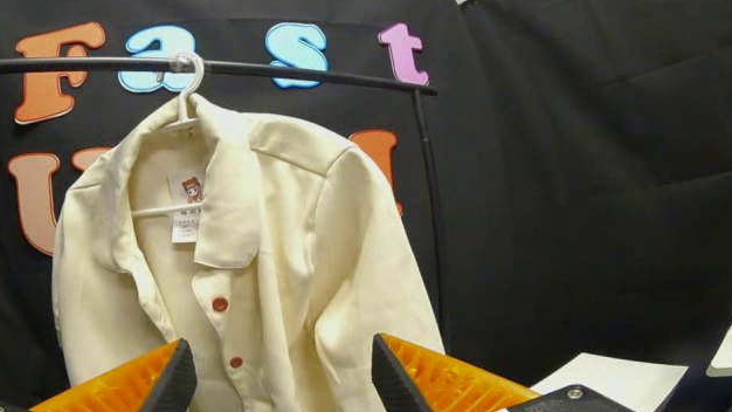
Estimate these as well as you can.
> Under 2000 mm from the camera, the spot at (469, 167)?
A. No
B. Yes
B.
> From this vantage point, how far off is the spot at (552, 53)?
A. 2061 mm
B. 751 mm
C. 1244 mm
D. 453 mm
C.
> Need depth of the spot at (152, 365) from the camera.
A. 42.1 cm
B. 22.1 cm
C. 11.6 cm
C.
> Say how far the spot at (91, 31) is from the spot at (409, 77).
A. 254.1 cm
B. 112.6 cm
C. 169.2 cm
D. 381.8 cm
B.
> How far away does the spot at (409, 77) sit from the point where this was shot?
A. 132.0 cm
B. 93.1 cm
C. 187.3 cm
A.
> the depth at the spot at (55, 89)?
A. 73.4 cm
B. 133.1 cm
A.
